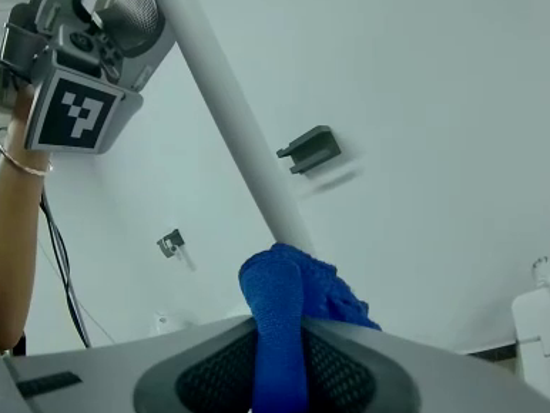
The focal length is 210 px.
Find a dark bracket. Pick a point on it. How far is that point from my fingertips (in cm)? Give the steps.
Where the fingertips would meet: at (270, 313), depth ≈ 10.7 cm
Dark bracket: at (314, 151), depth ≈ 66.2 cm
Forward = object depth − fingertip depth = 66.2 − 10.7 = 55.5 cm
Right of the fingertips ≈ 10.3 cm
Down from the fingertips ≈ -24.6 cm
Distance = √(forward² + right² + down²) = √(55.5² + 10.3² + (-24.6)²) = 61.6 cm
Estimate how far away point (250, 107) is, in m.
0.789
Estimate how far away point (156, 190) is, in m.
1.326
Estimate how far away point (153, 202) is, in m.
1.395
